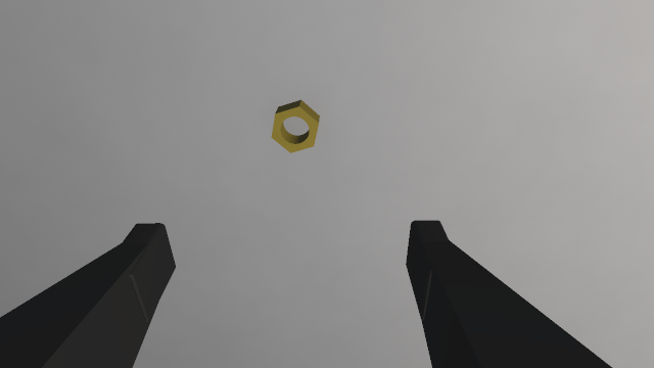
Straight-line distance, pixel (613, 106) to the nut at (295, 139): 190 mm.
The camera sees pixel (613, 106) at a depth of 224 mm.
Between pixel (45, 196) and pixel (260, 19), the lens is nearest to pixel (260, 19).
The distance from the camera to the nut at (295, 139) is 231 mm.
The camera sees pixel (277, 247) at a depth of 281 mm.
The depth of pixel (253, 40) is 211 mm.
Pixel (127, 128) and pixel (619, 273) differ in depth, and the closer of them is pixel (127, 128).
